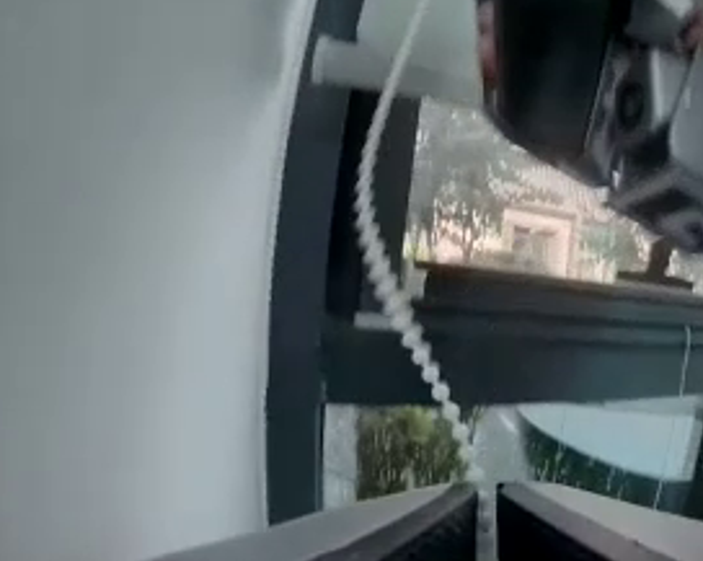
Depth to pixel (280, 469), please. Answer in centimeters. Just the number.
26.3
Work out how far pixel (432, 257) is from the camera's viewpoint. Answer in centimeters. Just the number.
30.8
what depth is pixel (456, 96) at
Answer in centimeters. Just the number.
21.6
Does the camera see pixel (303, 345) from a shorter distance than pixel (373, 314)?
Yes
